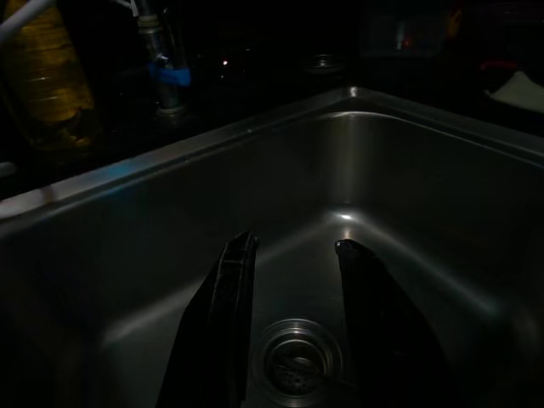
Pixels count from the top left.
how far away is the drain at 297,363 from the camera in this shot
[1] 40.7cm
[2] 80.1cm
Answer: 1
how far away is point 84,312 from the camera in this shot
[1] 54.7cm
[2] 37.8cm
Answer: 2
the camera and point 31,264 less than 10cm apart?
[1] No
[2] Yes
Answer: 1
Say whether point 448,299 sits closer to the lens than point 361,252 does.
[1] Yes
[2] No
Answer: 2
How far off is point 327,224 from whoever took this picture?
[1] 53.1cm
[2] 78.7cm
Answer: 1
